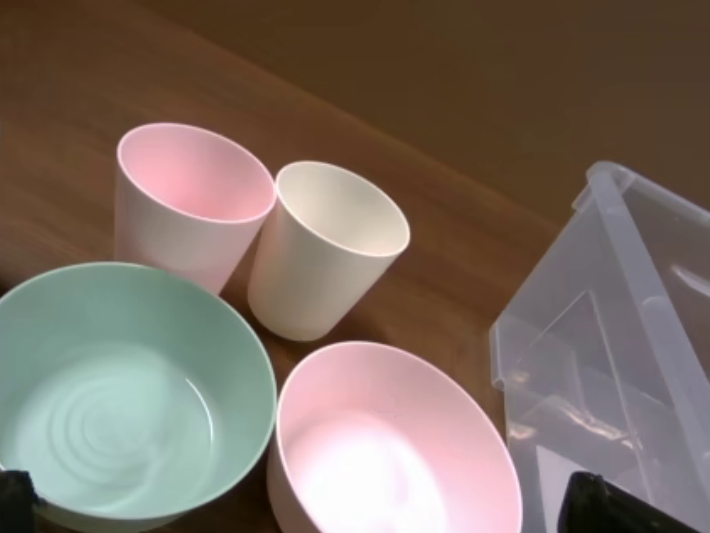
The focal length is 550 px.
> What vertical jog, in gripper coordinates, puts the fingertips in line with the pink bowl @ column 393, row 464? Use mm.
down by 127
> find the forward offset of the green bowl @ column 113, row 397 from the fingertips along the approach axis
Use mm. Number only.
136
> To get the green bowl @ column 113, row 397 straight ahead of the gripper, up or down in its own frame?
down
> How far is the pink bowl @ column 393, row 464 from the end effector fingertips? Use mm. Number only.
201
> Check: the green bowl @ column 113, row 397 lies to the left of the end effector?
Yep
